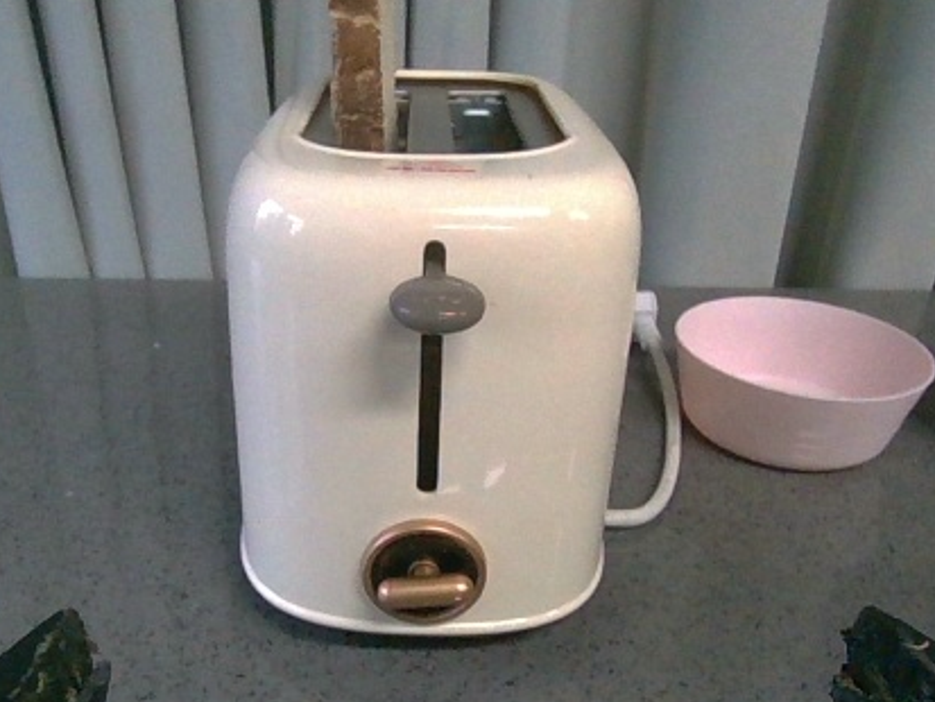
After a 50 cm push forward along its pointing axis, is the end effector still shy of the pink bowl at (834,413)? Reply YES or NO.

NO.

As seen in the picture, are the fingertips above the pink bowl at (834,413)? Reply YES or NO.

NO.

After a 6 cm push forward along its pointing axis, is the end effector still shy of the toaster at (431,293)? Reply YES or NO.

YES.

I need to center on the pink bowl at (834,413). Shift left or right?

The answer is right.

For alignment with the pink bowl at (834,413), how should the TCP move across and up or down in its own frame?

It's 19.0 cm to the right and 11.6 cm down in the gripper's frame.

